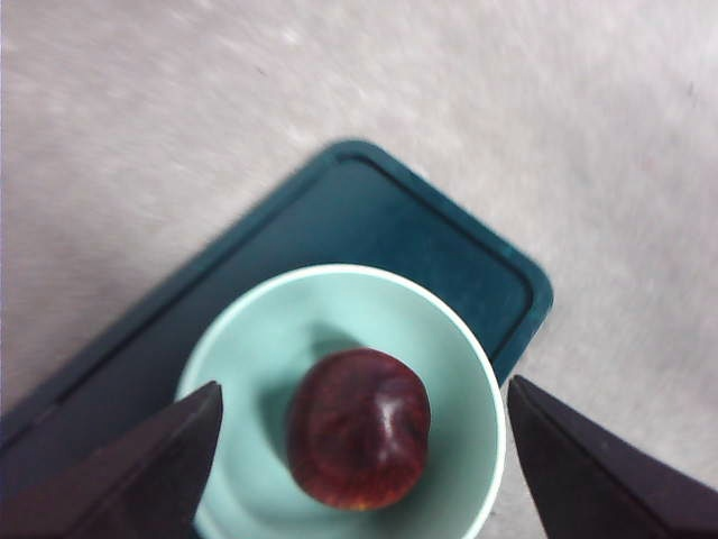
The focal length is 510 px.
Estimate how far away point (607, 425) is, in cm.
26.8
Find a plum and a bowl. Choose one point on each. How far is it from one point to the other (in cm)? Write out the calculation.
Plum: pixel (359, 444), depth ≈ 18.9 cm
Bowl: pixel (450, 371), depth ≈ 22.3 cm
Gap across the image ≈ 4.4 cm
Depth gap = 22.3 - 18.9 = 3.4 cm
Distance = √(gap across the image² + depth gap²) = √(4.4² + 3.4²) = 5.6 cm
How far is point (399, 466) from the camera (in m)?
0.191
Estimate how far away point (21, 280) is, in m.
0.254
